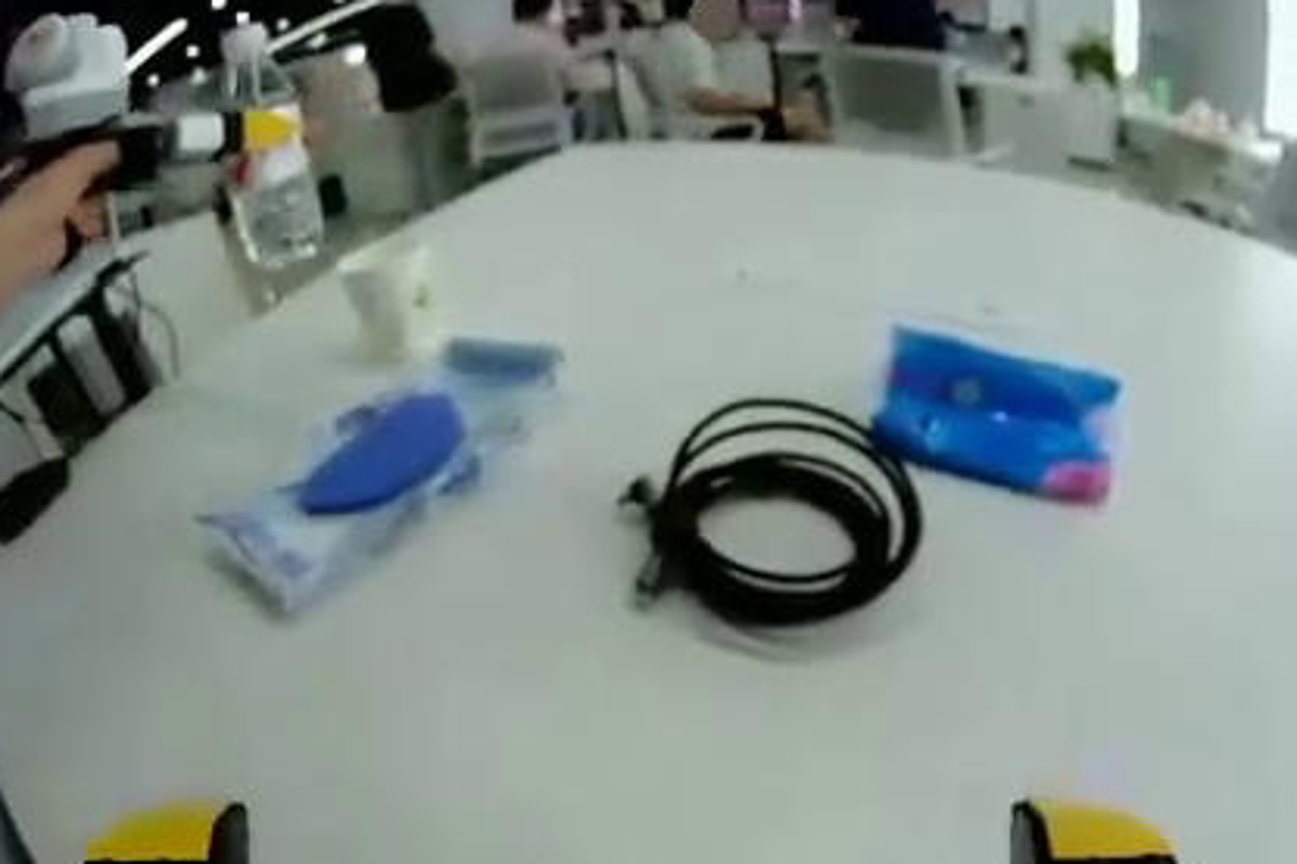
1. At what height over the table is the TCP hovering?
~0.07 m
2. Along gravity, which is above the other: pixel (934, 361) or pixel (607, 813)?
Pixel (934, 361)
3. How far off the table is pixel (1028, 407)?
~0.02 m
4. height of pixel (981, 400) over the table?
~0.02 m
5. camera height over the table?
~0.20 m
